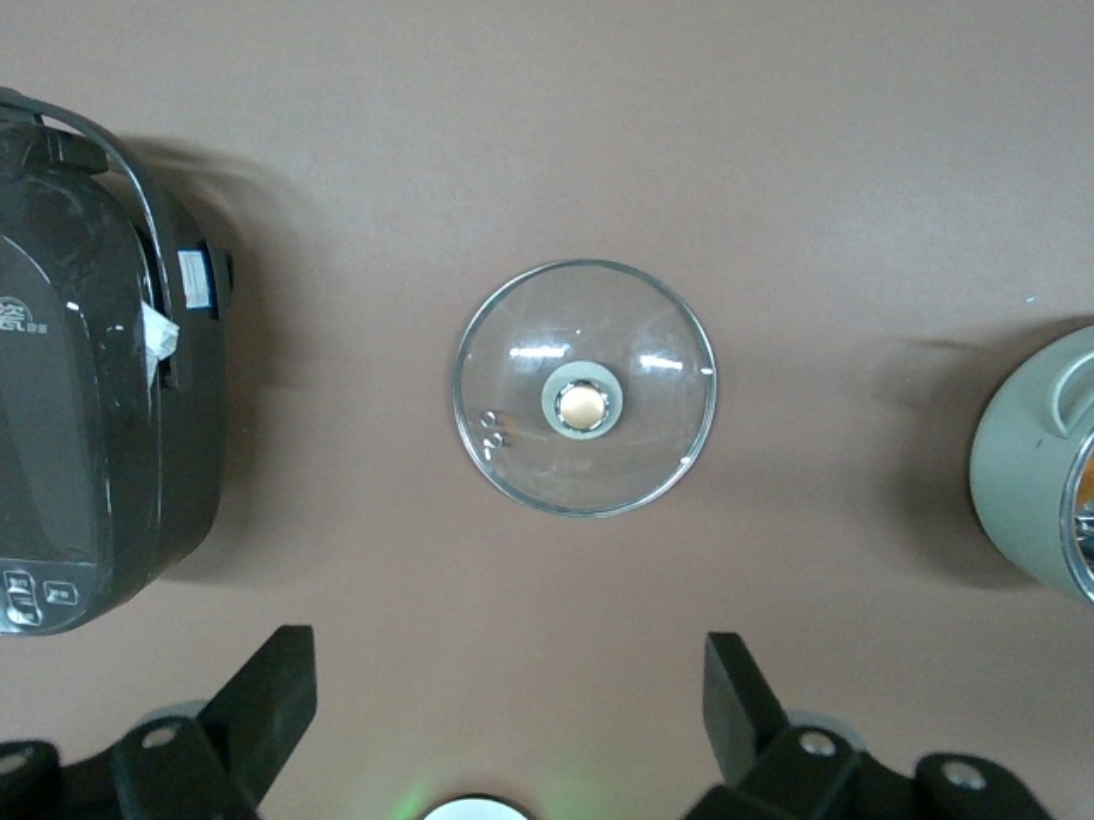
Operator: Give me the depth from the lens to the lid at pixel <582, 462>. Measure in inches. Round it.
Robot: 25 in.
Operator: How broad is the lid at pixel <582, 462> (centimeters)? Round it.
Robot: roughly 24 cm
